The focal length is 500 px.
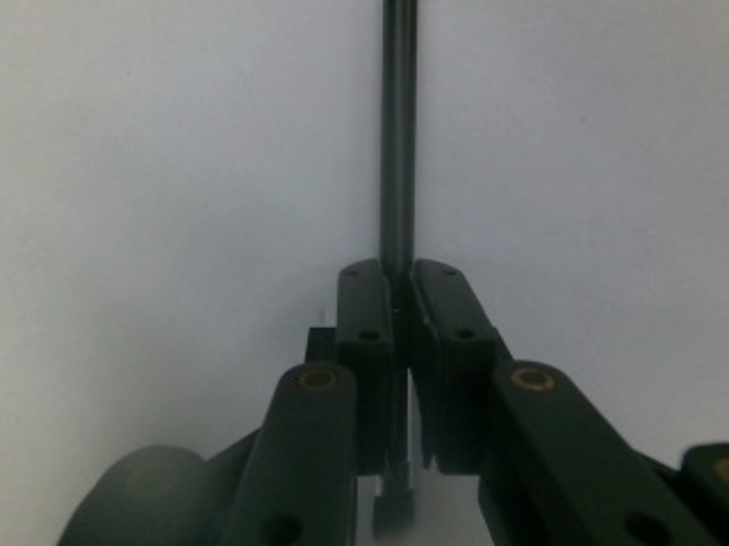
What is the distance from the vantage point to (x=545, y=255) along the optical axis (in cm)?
10.9

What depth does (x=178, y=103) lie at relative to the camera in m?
0.11

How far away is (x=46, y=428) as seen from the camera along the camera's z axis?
10.8 centimetres

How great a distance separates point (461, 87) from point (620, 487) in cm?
8.4

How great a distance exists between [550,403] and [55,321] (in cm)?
10.2

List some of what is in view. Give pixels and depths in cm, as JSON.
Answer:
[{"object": "thin dark pen", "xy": [397, 137], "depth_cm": 10.4}]

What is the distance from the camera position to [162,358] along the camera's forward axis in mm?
108

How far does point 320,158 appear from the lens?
107mm

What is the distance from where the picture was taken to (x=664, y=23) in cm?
10.8

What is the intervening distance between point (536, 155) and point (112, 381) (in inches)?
4.15

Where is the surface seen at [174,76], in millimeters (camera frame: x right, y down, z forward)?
(-41, -43, 106)

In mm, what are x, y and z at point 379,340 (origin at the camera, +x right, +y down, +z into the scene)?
(2, 10, 73)

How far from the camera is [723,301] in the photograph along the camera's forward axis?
0.361 feet

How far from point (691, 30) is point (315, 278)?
0.320 ft

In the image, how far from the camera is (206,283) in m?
0.11
